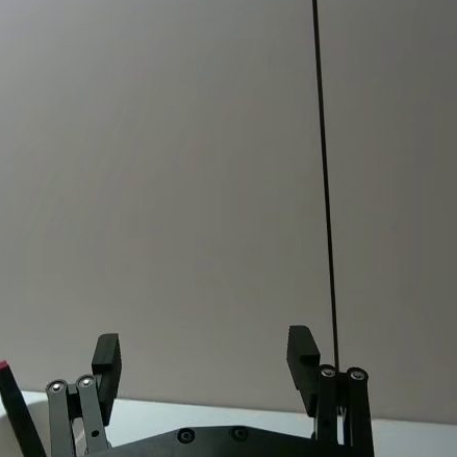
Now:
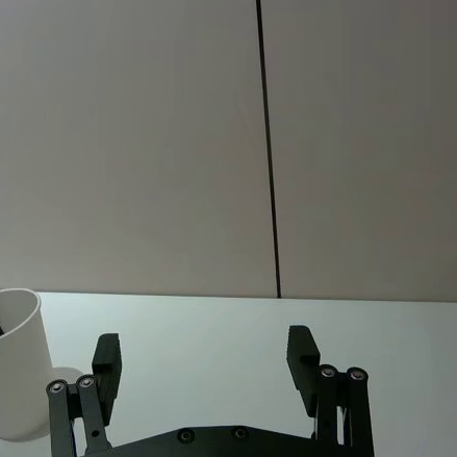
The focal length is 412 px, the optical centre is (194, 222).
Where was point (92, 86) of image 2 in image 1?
[152, 186]
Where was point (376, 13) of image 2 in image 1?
[445, 125]
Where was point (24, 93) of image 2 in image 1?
[83, 190]
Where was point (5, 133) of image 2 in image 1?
[59, 228]
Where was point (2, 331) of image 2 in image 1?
[43, 449]
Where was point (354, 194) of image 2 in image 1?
[428, 304]
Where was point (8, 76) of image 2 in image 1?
[70, 174]
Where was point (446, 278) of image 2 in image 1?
out of view
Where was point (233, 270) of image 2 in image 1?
[291, 383]
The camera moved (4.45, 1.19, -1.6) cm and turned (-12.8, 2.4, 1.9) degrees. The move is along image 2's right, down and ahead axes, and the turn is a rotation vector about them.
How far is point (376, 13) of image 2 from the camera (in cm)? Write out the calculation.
Match in image 1: (445, 125)
Lens distortion: small
Corrected for the turn = (445, 125) rotated by (12.8, -2.4, -1.9) degrees = (437, 16)
Shift in x = 437 − 376 = 61 px
Pixels from centre = 437 − 194 = 243 px
Depth = (focal length × move right − pixels from centre × move ahead) ÷ shift = (412 × 4.45 − 243 × (-1.6)) ÷ 61 = (1833.4 − (-388.8)) ÷ 61 = 2222.2 ÷ 61 = 36.4 cm
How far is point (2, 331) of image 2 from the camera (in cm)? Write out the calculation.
Match in image 1: (43, 449)
Lens distortion: small
Corrected for the turn = (43, 449) rotated by (12.8, -2.4, -1.9) degrees = (43, 348)
Shift in x = 43 − 2 = 41 px
Pixels from centre = 43 − 194 = -151 px
Depth = (focal length × move right − pixels from centre × move ahead) ÷ shift = (412 × 4.45 − (-151) × (-1.6)) ÷ 41 = (1833.4 − 241.6) ÷ 41 = 1591.8 ÷ 41 = 38.8 cm
